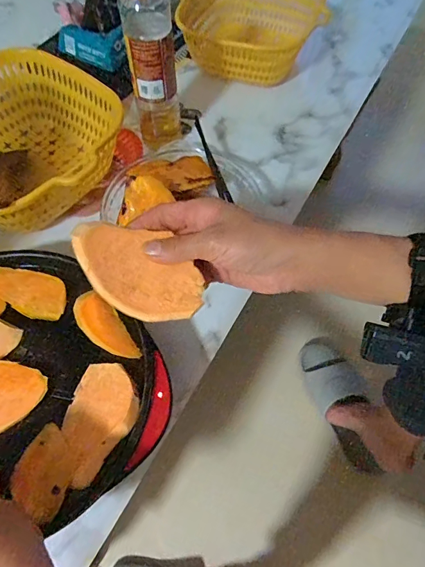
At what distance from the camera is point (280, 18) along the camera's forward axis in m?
0.724

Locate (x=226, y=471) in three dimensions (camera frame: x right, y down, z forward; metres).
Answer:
(0.030, 0.393, 0.819)

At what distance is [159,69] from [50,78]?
180 mm

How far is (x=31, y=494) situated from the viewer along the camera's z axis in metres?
0.314

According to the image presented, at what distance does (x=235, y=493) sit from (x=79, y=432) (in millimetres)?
565

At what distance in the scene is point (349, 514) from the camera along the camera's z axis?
0.777 metres

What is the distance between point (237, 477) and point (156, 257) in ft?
2.160

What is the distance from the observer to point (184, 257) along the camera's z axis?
312 mm

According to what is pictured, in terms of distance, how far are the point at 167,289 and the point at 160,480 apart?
0.619 m

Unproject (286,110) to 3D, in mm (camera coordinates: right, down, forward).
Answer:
(109, -255, 632)

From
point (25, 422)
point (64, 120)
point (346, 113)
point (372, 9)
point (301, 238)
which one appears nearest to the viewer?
point (301, 238)

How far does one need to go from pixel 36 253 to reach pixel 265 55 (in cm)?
43.1

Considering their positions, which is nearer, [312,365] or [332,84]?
[332,84]

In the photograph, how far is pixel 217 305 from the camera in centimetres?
46.0

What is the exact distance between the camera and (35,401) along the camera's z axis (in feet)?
1.159

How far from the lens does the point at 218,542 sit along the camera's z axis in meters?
0.732

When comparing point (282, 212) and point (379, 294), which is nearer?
point (379, 294)

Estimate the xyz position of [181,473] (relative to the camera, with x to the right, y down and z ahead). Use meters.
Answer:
(-0.064, 0.393, 0.805)

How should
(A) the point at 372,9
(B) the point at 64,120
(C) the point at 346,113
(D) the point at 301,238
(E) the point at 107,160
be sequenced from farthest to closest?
(A) the point at 372,9 > (C) the point at 346,113 > (B) the point at 64,120 > (E) the point at 107,160 > (D) the point at 301,238

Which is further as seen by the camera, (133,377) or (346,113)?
(346,113)

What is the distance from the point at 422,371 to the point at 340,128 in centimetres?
37.8

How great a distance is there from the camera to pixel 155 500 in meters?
0.763

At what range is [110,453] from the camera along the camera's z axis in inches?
13.10
